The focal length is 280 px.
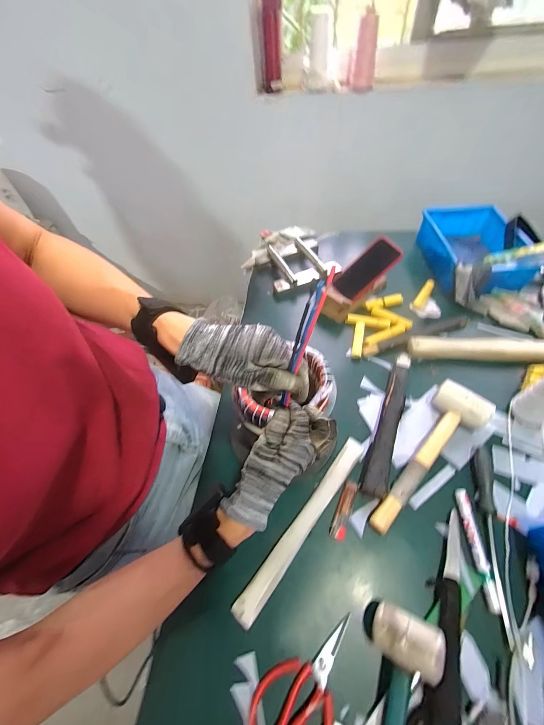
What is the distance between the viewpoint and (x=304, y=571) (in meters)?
0.41

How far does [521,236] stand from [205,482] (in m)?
0.93

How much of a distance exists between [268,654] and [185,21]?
60.27 inches

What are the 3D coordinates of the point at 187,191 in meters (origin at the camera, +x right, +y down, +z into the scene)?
(-0.406, -0.818, 1.323)

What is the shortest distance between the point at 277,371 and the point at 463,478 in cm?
40.8

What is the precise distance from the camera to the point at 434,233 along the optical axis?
0.75 metres

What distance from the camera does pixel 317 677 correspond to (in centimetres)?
33.2

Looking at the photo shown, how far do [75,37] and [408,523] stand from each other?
166.6 centimetres

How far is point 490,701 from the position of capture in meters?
0.31

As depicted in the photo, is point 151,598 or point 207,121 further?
point 207,121

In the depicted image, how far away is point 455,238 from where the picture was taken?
33.12 inches

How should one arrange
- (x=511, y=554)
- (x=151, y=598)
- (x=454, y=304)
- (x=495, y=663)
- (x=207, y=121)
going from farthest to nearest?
(x=207, y=121) > (x=454, y=304) > (x=511, y=554) > (x=495, y=663) > (x=151, y=598)

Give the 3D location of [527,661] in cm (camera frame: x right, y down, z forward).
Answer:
(30.5, 35.7, 33.0)

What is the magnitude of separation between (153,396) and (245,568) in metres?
0.28

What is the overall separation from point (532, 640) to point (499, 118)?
1375 mm

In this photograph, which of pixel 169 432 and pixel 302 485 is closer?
pixel 169 432

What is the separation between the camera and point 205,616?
37.1cm

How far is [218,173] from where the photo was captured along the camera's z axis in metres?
1.27

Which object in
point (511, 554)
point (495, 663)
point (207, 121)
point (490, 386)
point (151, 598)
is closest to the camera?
point (151, 598)

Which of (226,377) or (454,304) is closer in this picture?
(226,377)

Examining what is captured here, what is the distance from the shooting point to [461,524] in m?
0.41

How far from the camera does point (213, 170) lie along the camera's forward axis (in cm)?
126.3

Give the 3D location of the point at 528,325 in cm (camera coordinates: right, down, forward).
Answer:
(57.2, -8.3, 61.6)
